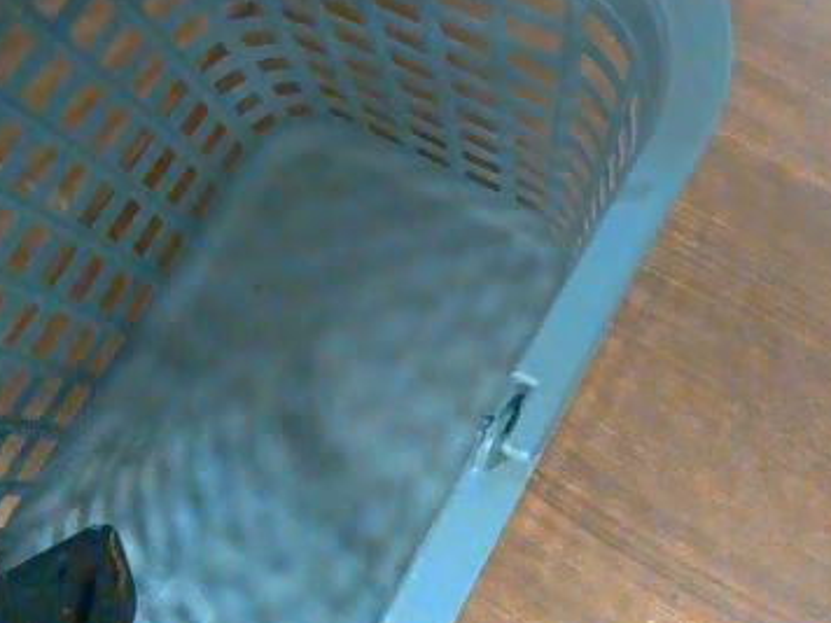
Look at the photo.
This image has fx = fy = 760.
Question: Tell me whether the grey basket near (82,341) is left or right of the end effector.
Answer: Left

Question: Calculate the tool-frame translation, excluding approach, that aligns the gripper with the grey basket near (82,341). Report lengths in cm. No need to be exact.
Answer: Left: 25 cm and down: 14 cm

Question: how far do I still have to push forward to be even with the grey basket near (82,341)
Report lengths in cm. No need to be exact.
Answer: Around 31 cm

